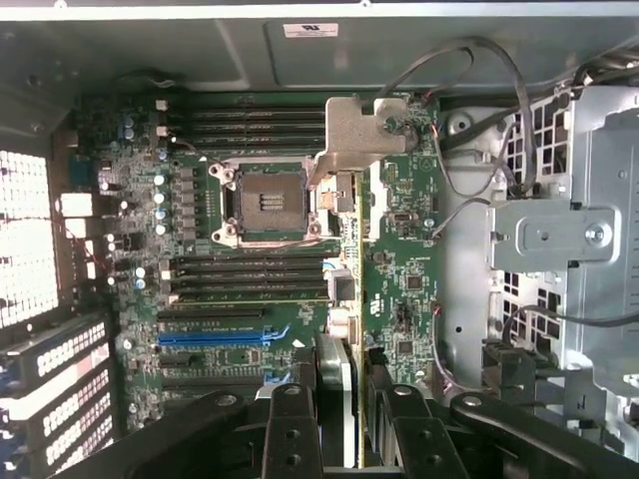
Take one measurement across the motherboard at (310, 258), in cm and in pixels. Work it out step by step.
True size ~ 28.9 cm
Edge pixels: (96, 262), (437, 256)
Apparent size = sqrt((437 - 96)**2 + (262 - 256)**2) = 341 px
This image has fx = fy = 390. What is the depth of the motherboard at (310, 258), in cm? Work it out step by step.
Depth = focal length * true size / apparent size = 390 * 28.9 / 341 = 33.1 cm
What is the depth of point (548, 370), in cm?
27.6
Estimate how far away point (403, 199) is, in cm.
33.6
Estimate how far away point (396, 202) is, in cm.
33.6
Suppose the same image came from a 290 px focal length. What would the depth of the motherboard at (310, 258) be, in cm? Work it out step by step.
Depth = focal length * true size / apparent size = 290 * 28.9 / 341 = 24.6 cm
